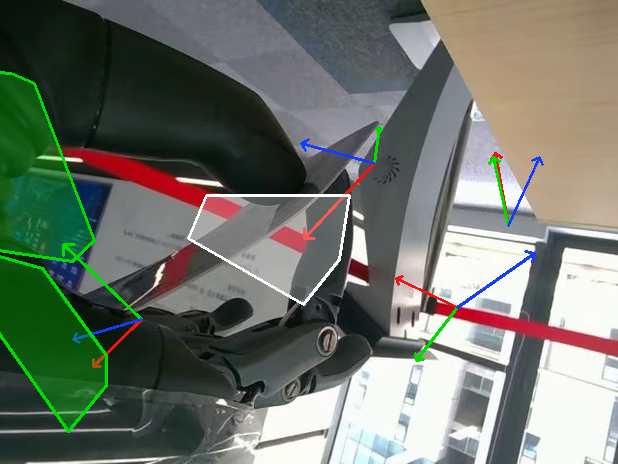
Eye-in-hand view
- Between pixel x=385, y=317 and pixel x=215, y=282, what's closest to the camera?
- Pixel x=385, y=317
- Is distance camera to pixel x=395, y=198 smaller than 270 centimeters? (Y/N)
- Y
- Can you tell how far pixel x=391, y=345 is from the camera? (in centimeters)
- 113.5 centimeters
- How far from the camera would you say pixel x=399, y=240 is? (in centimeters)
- 118.8 centimeters
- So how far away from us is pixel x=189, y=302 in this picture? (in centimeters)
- 347.6 centimeters
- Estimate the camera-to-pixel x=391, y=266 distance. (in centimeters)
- 117.7 centimeters
